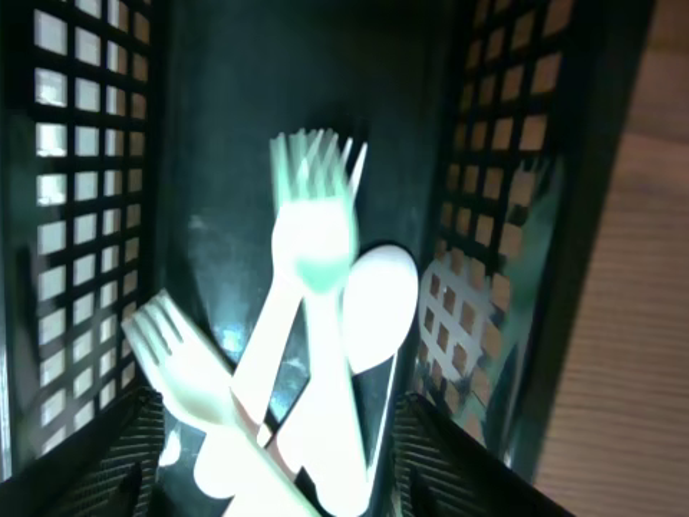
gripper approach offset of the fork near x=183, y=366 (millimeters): 72
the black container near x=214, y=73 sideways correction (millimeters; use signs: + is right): -23
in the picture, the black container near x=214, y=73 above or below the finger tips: above
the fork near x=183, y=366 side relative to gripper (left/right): left
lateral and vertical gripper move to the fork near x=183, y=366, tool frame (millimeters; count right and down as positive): -36, 41
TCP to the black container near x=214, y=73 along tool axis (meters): 0.110
